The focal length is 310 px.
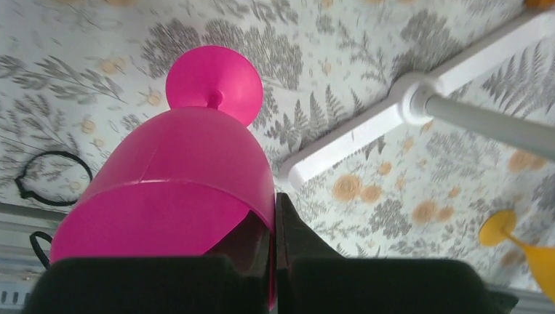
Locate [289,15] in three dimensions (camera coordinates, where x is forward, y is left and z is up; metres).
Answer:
(0.305, -0.012, 0.139)

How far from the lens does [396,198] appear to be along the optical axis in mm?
440

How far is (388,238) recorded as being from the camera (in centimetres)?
47.0

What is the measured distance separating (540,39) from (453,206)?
250mm

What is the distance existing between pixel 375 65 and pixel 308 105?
0.290 feet

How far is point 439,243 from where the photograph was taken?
506mm

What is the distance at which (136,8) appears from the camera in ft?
0.891

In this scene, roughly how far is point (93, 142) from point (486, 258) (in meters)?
0.646

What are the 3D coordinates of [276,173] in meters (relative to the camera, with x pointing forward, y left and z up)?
(0.373, 0.002, -0.020)

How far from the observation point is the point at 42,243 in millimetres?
335

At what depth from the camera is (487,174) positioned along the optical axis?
0.467m

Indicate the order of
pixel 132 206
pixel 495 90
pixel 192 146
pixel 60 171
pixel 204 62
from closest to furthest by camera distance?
pixel 192 146
pixel 132 206
pixel 204 62
pixel 60 171
pixel 495 90

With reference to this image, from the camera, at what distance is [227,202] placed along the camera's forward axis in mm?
154

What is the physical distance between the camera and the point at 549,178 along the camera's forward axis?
0.507 metres

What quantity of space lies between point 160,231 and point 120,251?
0.020 metres

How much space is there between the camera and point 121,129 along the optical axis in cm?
31.1

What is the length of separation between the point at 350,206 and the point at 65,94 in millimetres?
349

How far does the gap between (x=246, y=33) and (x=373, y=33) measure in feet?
0.449

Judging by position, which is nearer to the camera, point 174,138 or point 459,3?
point 174,138

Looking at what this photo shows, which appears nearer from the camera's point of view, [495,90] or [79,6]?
[79,6]

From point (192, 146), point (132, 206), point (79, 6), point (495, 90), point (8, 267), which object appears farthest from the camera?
point (495, 90)

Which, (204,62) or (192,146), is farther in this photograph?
(204,62)

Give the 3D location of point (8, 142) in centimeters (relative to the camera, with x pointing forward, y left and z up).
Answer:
(29.0, 25.1, 1.4)
